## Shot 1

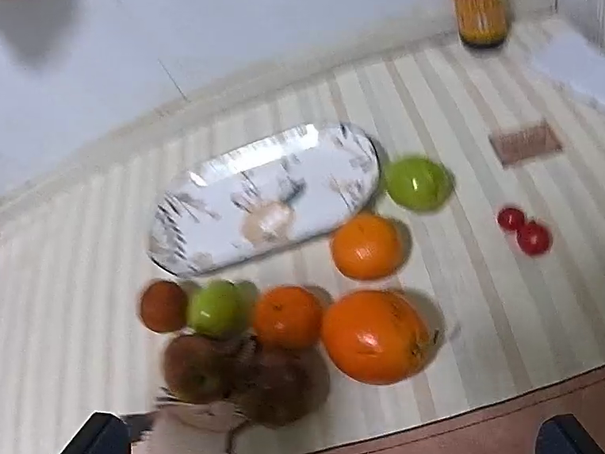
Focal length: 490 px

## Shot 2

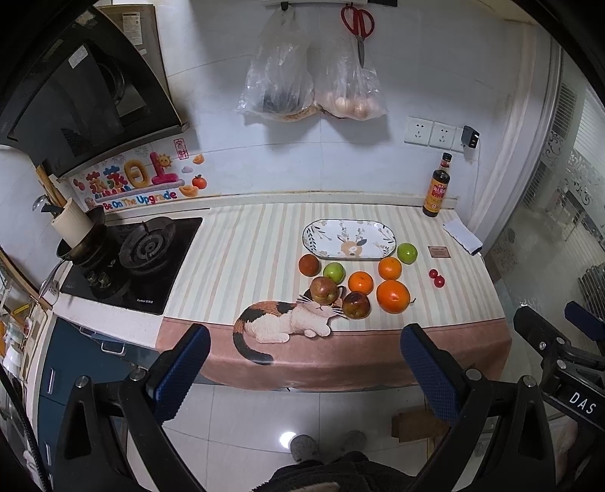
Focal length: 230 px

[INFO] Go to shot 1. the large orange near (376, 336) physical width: 7.6 cm.
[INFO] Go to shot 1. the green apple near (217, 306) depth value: 44.2 cm.
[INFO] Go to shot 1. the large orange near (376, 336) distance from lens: 36.4 cm.
